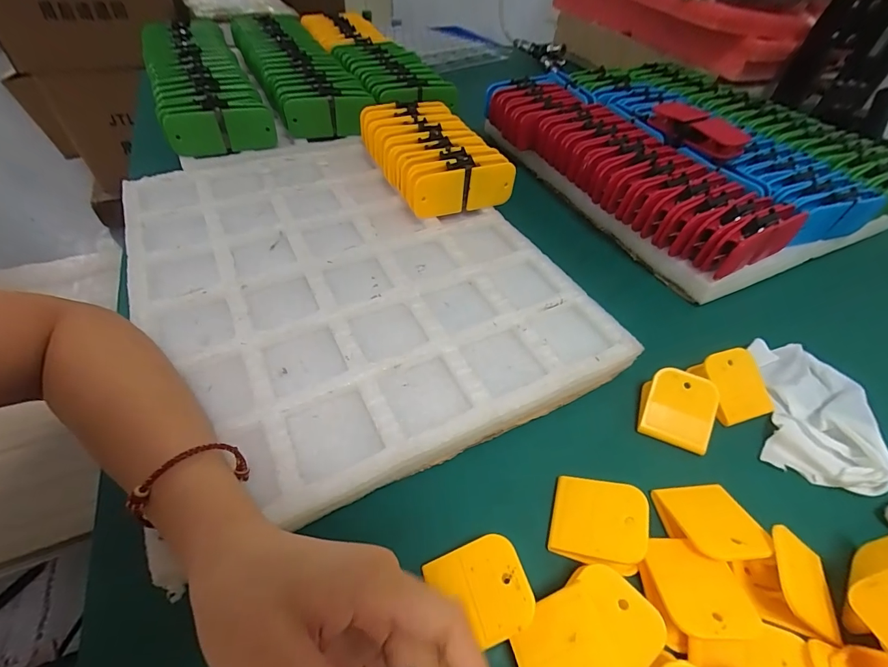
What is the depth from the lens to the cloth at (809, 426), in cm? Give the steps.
Edges: (755, 340), (887, 492)
Real size across the line of sight: about 16.1 cm
Apparent size = sqrt((887 - 755)^2 + (492 - 340)^2) = 201 px
Focal length: about 410 px
Distance = focal length * real size / apparent size = 410 * 16.1 / 201 = 32.8 cm
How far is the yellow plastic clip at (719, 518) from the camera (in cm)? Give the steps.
Edges: (652, 491), (771, 555)
Real size across the line of sight: about 8.5 cm
Apparent size = sqrt((771 - 652)^2 + (555 - 491)^2) = 135 px
Distance = focal length * real size / apparent size = 410 * 8.5 / 135 = 25.8 cm
